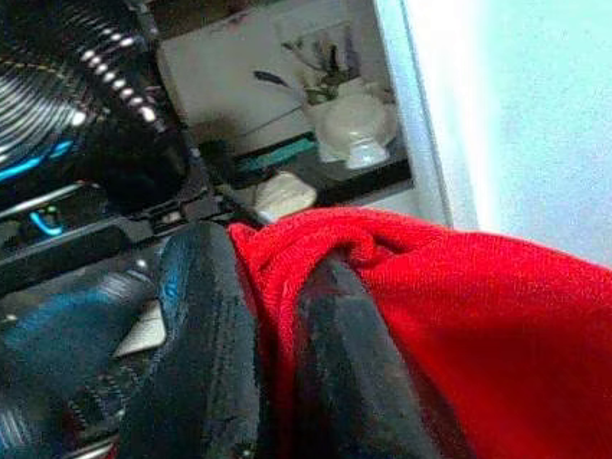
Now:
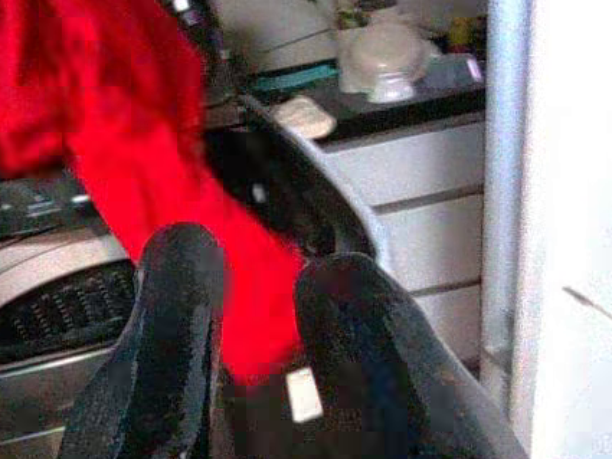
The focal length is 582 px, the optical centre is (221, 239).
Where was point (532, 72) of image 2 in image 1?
[434, 149]
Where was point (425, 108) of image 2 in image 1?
[398, 169]
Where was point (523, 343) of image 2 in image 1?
hidden
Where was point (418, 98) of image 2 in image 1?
[391, 159]
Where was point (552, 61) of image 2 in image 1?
[447, 138]
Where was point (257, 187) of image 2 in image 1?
hidden
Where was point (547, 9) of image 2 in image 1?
[433, 97]
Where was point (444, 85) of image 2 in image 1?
hidden
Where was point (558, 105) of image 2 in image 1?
[460, 174]
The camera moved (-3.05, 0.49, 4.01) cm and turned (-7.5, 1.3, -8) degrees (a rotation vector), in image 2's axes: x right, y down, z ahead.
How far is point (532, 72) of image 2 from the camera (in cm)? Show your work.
Same point in image 1: (434, 149)
Lens distortion: small
With the camera's turn undone = (434, 149) rotated by (7.5, -1.3, 8) degrees = (440, 101)
Parallax in x = 440 - 532 = -92 px
Pixels from centre = 440 - 221 = 219 px
Depth = (focal length * move right - pixels from centre * move ahead) / parallax = (582 * (-3.05) - 219 * 4.01) / (-92) = (-1775.1 - 878.19) / (-92) = -2653.29 / (-92) = 28.8 cm
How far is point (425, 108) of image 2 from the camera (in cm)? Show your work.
Same point in image 1: (398, 169)
Lens distortion: small
With the camera's turn undone = (398, 169) rotated by (7.5, -1.3, 8) degrees = (401, 116)
Parallax in x = 401 - 425 = -24 px
Pixels from centre = 401 - 221 = 180 px
Depth = (focal length * move right - pixels from centre * move ahead) / parallax = (582 * (-3.05) - 180 * 4.01) / (-24) = (-1775.1 - 721.8) / (-24) = -2496.9 / (-24) = 104.0 cm
